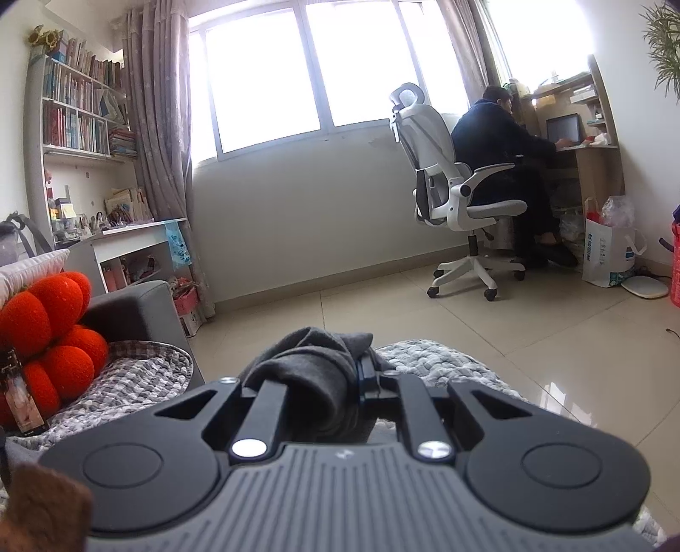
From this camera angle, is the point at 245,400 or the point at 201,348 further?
the point at 201,348

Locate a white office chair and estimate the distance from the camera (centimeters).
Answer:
[446, 187], 140.5 centimeters

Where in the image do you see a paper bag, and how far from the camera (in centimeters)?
[608,251], 110.7 centimeters

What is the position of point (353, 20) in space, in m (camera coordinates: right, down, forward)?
(0.090, -1.999, 1.793)

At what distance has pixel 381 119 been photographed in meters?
2.000

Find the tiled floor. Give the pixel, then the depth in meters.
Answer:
(425, 319), 1.398 meters

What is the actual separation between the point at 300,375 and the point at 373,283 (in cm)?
200.0

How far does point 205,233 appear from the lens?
2.009 meters

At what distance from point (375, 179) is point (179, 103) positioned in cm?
144.8

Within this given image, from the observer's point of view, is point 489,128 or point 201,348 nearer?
point 489,128

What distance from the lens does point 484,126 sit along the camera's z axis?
1.391 m

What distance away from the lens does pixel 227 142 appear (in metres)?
1.927

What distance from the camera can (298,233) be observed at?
2102mm

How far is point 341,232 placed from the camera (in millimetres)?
2138

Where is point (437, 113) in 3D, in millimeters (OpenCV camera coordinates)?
(417, -737, 1197)

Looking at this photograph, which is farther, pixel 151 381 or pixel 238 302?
pixel 238 302

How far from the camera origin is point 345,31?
1817 millimetres

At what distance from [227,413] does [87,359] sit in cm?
62.5

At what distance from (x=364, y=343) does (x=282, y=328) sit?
1.587 metres

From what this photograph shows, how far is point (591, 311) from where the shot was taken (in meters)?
1.023
